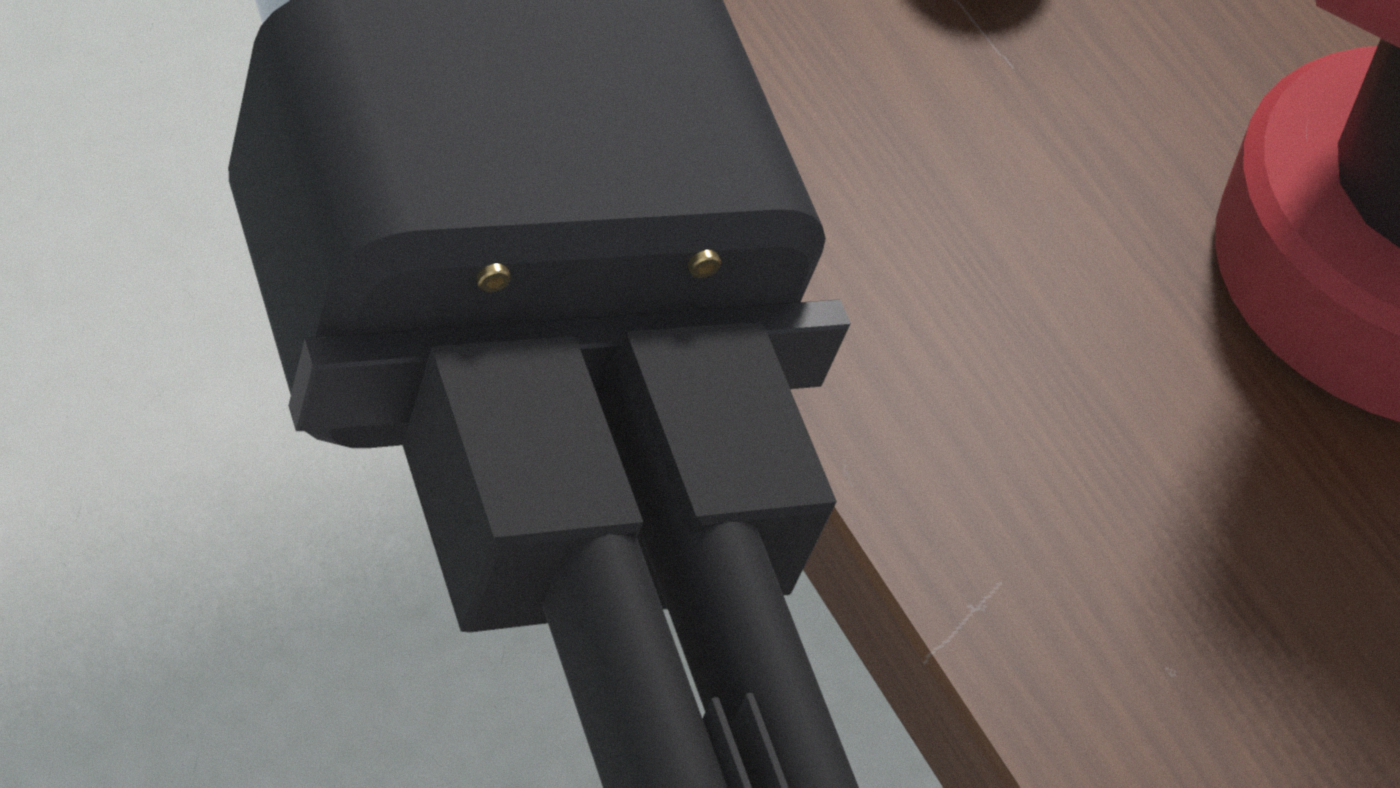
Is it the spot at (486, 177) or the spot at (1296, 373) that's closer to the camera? the spot at (486, 177)
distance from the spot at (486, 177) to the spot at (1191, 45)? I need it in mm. about 377mm
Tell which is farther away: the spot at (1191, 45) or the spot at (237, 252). the spot at (237, 252)
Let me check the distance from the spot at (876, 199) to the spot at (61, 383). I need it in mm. about 1210mm
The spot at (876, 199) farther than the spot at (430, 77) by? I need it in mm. about 274mm
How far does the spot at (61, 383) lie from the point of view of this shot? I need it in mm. about 1829mm
